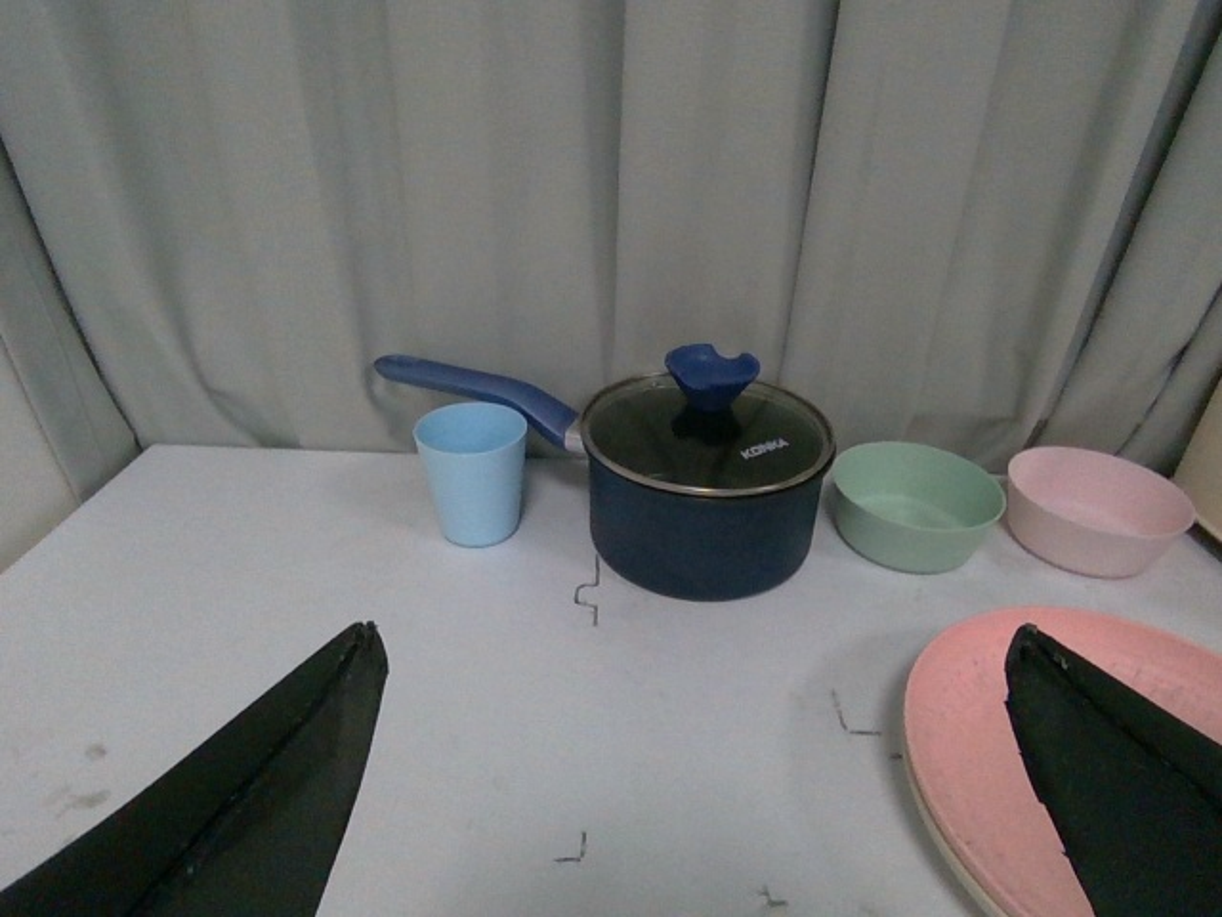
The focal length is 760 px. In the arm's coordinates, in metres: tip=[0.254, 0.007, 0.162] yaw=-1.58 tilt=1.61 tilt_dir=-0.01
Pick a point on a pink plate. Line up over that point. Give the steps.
Pink plate: at (1003, 879)
Spot straight below the gripper: below the image
Offset right in the image ≈ 0.171 m
Offset up in the image ≈ 0.128 m
Image right, in the arm's axes = (cos(yaw), sin(yaw)) = (cos(-1.58), sin(-1.58)) = (-0.009, -1.000)
Image up, in the arm's axes = (-sin(yaw), cos(yaw)) = (1.000, -0.009)
Move = offset right × image right + offset up × image up = 0.171 × (-0.009, -1.000) + 0.128 × (1.000, -0.009) = (0.126, -0.172) m
New position = tip + move = (0.254, 0.007) + (0.126, -0.172) = (0.380, -0.165) m
Distance to move = √(0.126² + (-0.172)²) = 0.213 m
Lined up before moving (within 0.02 m)? 0.213 ≥ 0.02, so no
